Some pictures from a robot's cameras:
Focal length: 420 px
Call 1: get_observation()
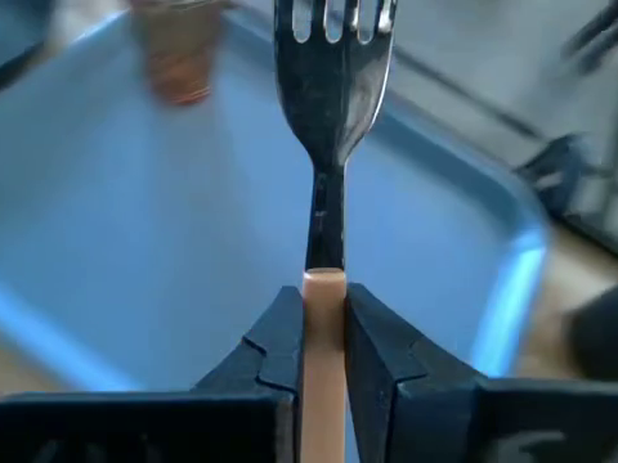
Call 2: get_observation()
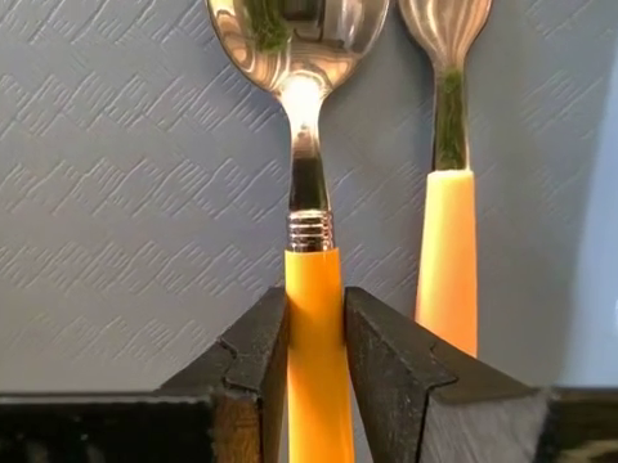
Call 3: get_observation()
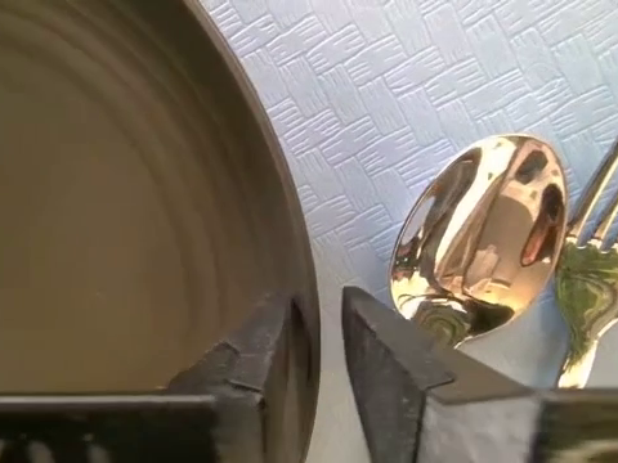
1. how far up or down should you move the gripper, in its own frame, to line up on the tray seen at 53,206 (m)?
0.018 meters up
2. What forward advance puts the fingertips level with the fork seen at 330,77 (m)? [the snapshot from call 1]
0.009 meters
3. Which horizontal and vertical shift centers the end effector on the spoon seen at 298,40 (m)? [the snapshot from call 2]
0.007 meters left, 0.063 meters up
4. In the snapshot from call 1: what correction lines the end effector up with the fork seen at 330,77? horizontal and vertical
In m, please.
0.001 meters right, 0.055 meters up
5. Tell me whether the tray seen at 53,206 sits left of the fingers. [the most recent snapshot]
yep
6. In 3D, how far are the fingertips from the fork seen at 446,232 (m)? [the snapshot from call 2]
0.036 meters
